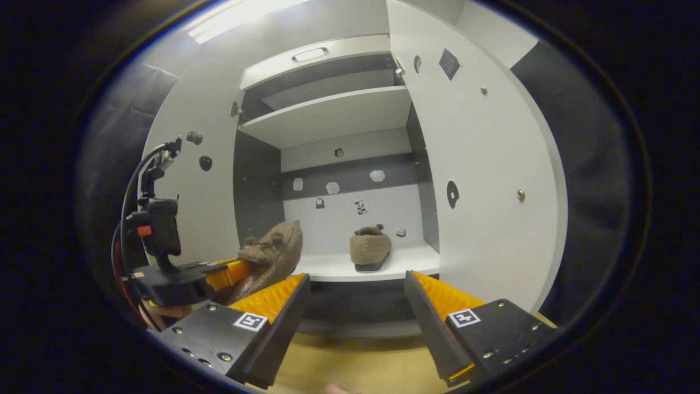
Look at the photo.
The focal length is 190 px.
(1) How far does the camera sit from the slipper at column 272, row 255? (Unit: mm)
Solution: 241 millimetres.
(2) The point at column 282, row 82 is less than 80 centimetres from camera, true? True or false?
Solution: True.
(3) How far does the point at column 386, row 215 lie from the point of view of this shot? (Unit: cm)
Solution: 60.1 centimetres.
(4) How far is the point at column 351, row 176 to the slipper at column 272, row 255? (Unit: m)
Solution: 0.444 metres.
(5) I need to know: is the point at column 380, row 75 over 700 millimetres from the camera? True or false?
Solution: False.
